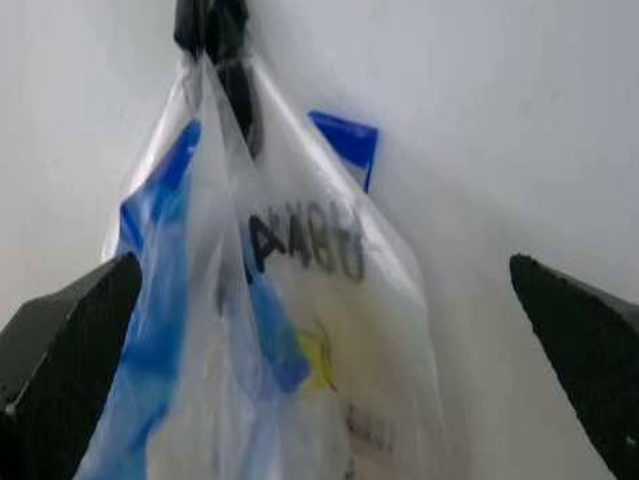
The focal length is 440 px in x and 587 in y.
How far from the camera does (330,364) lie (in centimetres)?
39.8

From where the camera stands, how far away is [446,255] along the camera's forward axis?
392mm

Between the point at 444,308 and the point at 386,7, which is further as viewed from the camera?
the point at 444,308

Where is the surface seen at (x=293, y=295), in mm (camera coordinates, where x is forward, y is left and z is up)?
(393, 24, -37)

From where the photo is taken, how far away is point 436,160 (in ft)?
1.21

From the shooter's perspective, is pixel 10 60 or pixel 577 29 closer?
pixel 577 29

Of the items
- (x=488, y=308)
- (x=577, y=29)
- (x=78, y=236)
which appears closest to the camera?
(x=577, y=29)

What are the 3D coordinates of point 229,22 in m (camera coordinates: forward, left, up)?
(0.339, 0.070, 0.125)

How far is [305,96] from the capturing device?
14.68 inches

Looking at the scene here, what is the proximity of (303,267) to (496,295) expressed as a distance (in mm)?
167

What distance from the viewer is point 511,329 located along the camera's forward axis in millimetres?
402

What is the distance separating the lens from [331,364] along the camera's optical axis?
397 mm

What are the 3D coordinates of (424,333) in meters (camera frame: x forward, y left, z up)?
(0.319, -0.073, -0.050)

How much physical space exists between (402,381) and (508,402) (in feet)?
0.46

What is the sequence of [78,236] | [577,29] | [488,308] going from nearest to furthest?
[577,29]
[488,308]
[78,236]

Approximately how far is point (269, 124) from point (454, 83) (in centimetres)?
14.2

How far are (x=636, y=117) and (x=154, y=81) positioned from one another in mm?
382

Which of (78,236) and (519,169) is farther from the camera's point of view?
(78,236)

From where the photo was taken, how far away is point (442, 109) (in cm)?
35.3

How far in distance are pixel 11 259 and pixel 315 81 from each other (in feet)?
1.45

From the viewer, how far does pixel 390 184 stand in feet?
1.25

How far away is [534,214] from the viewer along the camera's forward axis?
14.34 inches

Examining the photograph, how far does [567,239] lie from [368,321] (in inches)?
6.46
